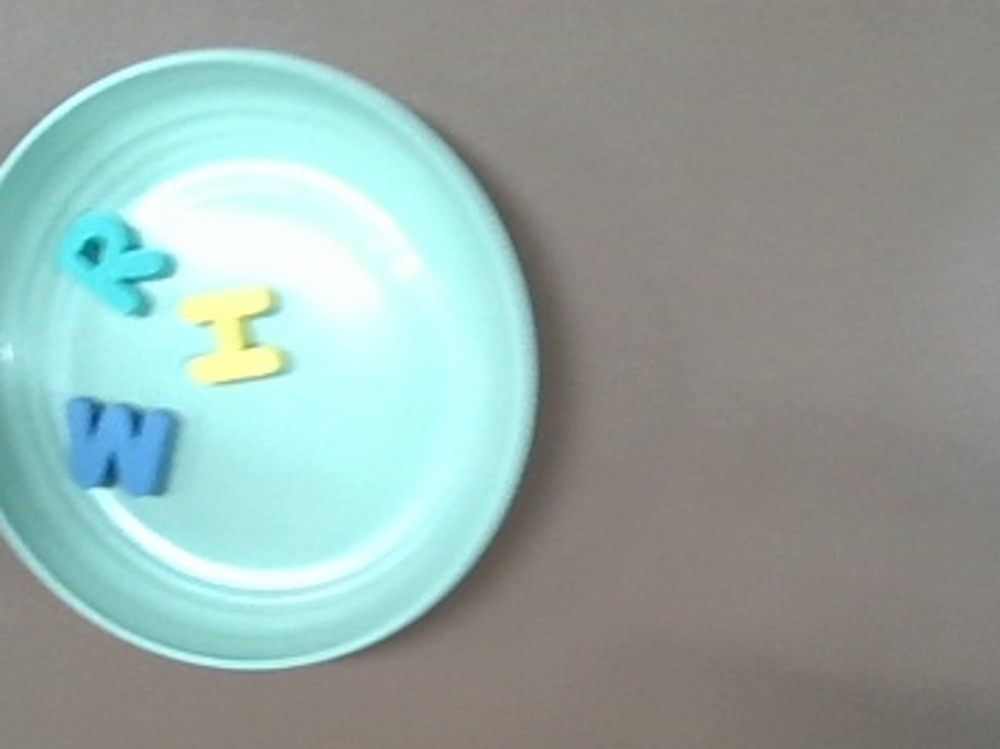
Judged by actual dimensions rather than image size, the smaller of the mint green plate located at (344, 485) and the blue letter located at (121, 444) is the blue letter.
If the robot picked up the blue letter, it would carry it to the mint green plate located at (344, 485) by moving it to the right in the frame.
